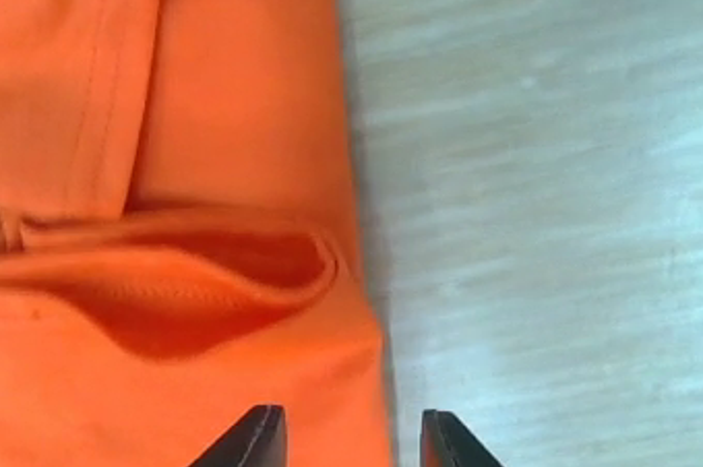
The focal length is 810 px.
What's the lateral misalignment of the orange cloth at <40, 48> relative to the jaws (inches)? Roughly is fine. Say it as you would aloud.
=> Three inches left
The orange cloth at <40, 48>: how far in front of the fingers, along the direction the hand points (inches)? Roughly is fine. Say it as you would aloud.
=> Three inches
